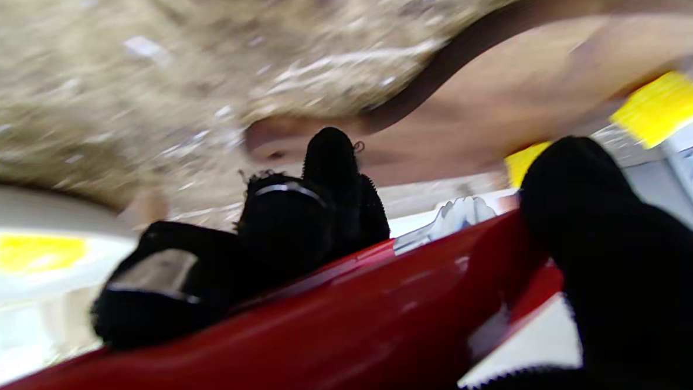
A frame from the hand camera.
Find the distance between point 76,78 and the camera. Around 11.5 centimeters.
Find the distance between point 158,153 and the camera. Around 17.8 centimeters.
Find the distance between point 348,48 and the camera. Around 14.0 centimeters.
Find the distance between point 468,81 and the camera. Around 16.4 centimeters.
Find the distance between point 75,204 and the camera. Around 18.5 centimeters.
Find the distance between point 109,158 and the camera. Around 17.0 centimeters.
